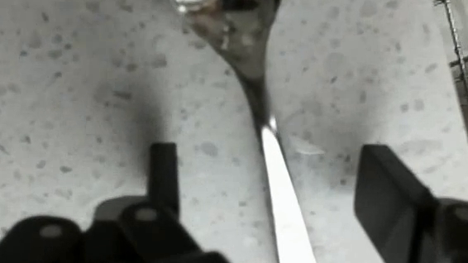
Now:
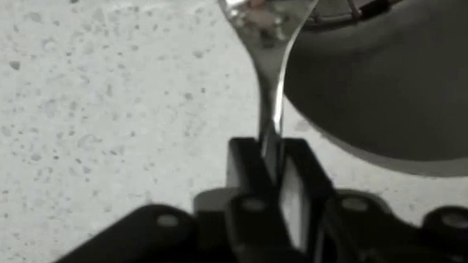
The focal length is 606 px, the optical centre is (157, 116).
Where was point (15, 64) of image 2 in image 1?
hidden
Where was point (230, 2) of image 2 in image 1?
moved
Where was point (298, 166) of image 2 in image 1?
on the gripper
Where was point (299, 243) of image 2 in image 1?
on the gripper
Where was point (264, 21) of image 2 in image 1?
moved
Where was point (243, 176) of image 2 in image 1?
on the gripper
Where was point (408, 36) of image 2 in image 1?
out of view
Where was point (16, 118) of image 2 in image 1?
out of view
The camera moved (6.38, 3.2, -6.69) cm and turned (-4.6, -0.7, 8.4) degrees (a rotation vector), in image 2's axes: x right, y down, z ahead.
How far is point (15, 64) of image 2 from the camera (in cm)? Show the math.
Match in image 1: hidden, so can't triangulate
Depth by eye ≈ 24.3 cm
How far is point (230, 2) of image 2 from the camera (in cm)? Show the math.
Match in image 1: it moved, so can't triangulate
Depth by eye ≈ 15.8 cm
